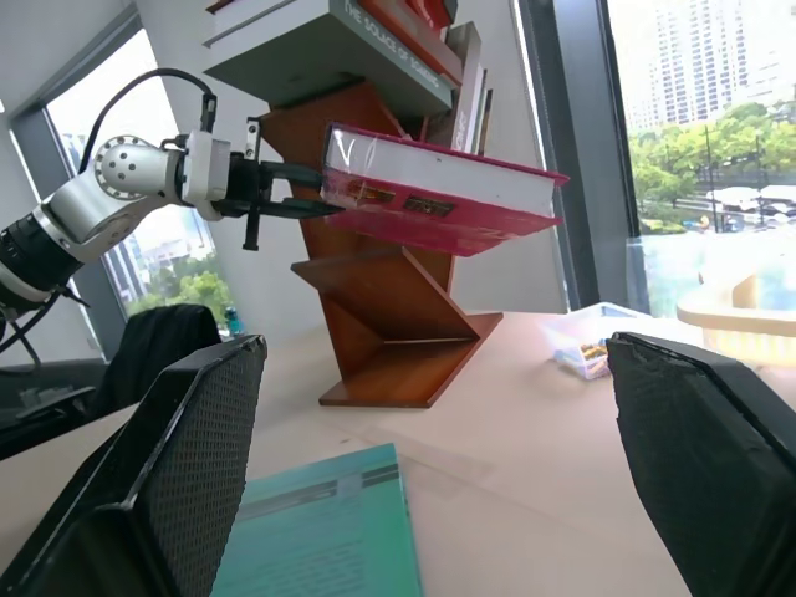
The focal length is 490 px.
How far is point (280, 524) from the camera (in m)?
0.359
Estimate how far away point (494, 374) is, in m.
0.554
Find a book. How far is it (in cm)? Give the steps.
Location: (437, 192)
Edges: (322, 172), (555, 225)
Apparent size = sqrt((555 - 322)^2 + (225 - 172)^2) = 239 px
Physical size ≈ 17.7 cm
Depth = focal length * physical size / apparent size = 490 * 17.7 / 239 = 36.3 cm
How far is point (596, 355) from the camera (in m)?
0.491
